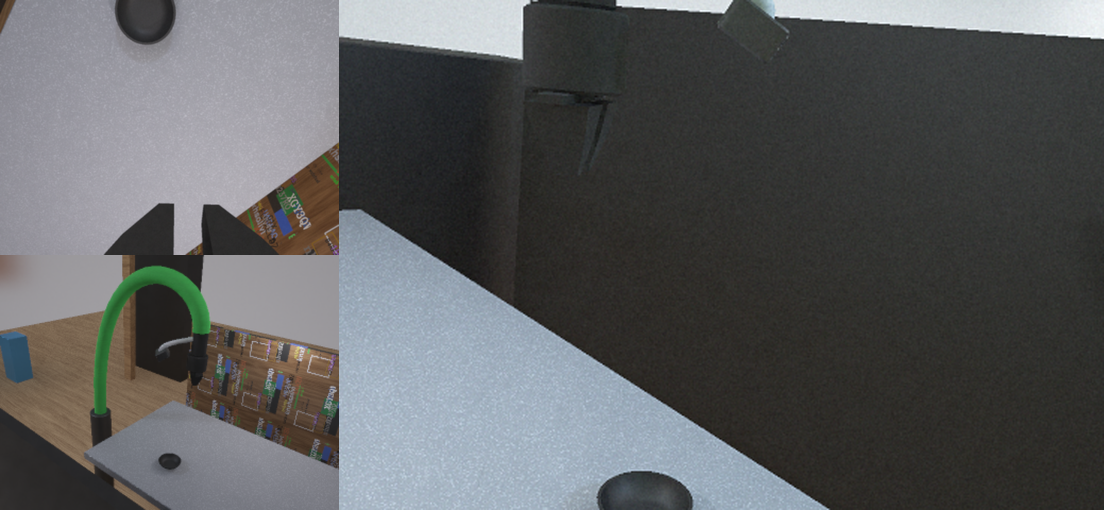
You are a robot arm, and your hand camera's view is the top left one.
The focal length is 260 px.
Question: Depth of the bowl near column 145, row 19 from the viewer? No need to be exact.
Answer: 36 centimetres

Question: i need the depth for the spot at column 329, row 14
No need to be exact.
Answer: 35 centimetres

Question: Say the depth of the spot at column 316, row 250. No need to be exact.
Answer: 50 centimetres

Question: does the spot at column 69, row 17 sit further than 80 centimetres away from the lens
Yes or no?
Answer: no

